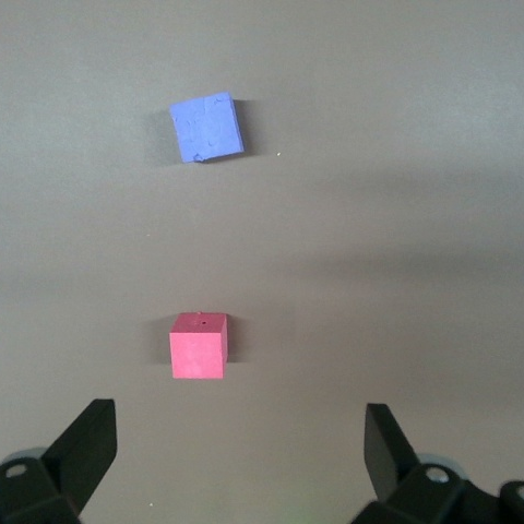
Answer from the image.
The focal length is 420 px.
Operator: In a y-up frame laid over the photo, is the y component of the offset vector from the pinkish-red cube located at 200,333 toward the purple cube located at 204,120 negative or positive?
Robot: positive
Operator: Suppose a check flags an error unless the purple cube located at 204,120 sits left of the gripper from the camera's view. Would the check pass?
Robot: yes
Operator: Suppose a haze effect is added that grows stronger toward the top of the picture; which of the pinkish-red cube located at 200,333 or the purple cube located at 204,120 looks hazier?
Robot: the purple cube
